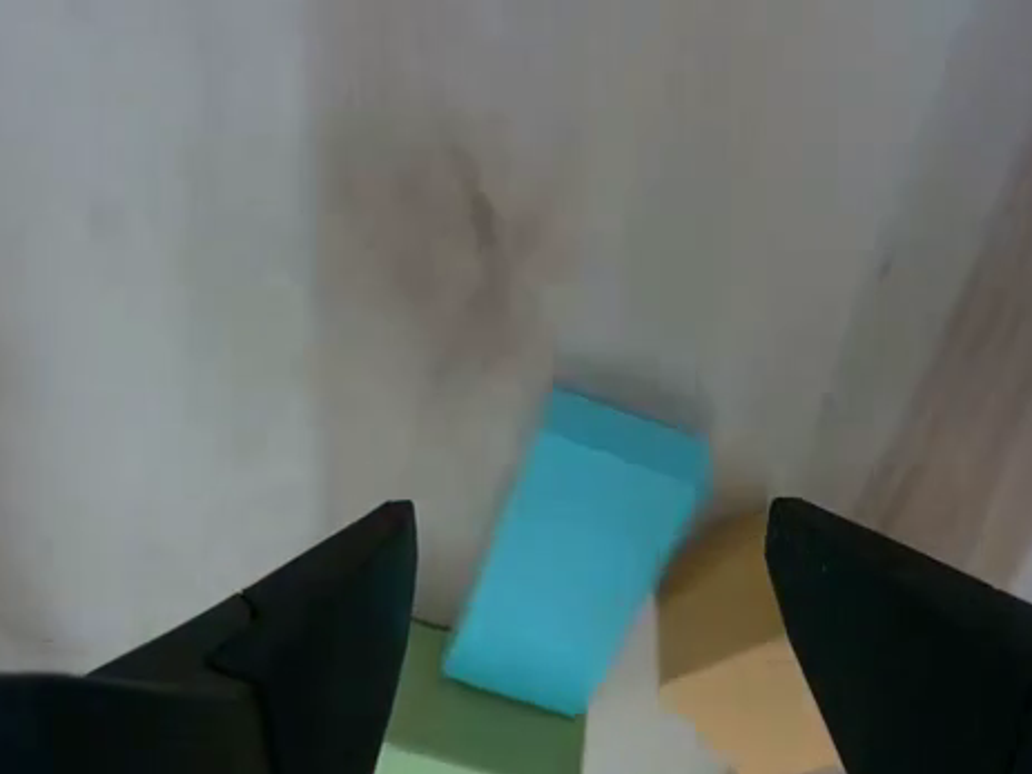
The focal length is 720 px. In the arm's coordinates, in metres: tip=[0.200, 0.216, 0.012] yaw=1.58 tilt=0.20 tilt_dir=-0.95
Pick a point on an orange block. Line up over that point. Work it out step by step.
Orange block: at (729, 672)
Where the gripper would land: (595, 504)
Offset right in the picture ~ 0.023 m
Offset up in the picture ~ -0.019 m
Picture right, in the arm's axes = (cos(yaw), sin(yaw)) = (cos(1.58), sin(1.58)) = (-0.009, 1.000)
Picture up, in the arm's axes = (-sin(yaw), cos(yaw)) = (-1.000, -0.009)
Move = offset right * picture right + offset up * picture up = 0.023 * (-0.009, 1.000) + (-0.019) * (-1.000, -0.009) = (0.019, 0.023) m
New position = tip + move = (0.200, 0.216) + (0.019, 0.023) = (0.219, 0.239) m
Distance to move = sqrt(0.019**2 + 0.023**2) = 0.030 m
Already lined up (within 0.02 m)? 0.030 >= 0.02, so no
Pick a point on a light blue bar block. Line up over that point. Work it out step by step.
Light blue bar block: at (573, 547)
Where the gripper would land: (595, 504)
Offset right in the picture ~ -0.003 m
Offset up in the picture ~ -0.009 m
Picture right, in the arm's axes = (cos(yaw), sin(yaw)) = (cos(1.58), sin(1.58)) = (-0.009, 1.000)
Picture up, in the arm's axes = (-sin(yaw), cos(yaw)) = (-1.000, -0.009)
Move = offset right * picture right + offset up * picture up = -0.003 * (-0.009, 1.000) + (-0.009) * (-1.000, -0.009) = (0.009, -0.003) m
New position = tip + move = (0.200, 0.216) + (0.009, -0.003) = (0.209, 0.213) m
Distance to move = sqrt(0.009**2 + (-0.003)**2) = 0.009 m
Already lined up (within 0.02 m)? 0.009 < 0.02, so yes
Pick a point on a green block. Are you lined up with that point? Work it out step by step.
Green block: at (475, 748)
Where the gripper would land: (595, 504)
Offset right in the picture ~ -0.019 m
Offset up in the picture ~ -0.050 m
Picture right, in the arm's axes = (cos(yaw), sin(yaw)) = (cos(1.58), sin(1.58)) = (-0.009, 1.000)
Picture up, in the arm's axes = (-sin(yaw), cos(yaw)) = (-1.000, -0.009)
Move = offset right * picture right + offset up * picture up = -0.019 * (-0.009, 1.000) + (-0.050) * (-1.000, -0.009) = (0.050, -0.019) m
New position = tip + move = (0.200, 0.216) + (0.050, -0.019) = (0.250, 0.197) m
Distance to move = sqrt(0.050**2 + (-0.019)**2) = 0.053 m
Lined up (within 0.02 m)? 0.053 >= 0.02, so no
